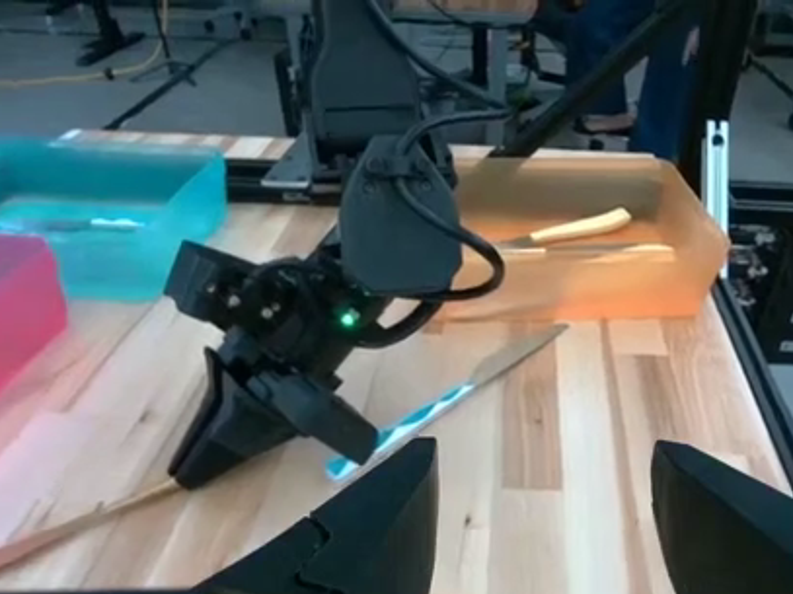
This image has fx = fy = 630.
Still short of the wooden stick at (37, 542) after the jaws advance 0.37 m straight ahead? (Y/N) N
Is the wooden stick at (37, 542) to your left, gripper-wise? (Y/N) Y
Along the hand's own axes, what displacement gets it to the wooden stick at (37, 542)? 0.260 m left, 0.159 m down, 0.192 m forward
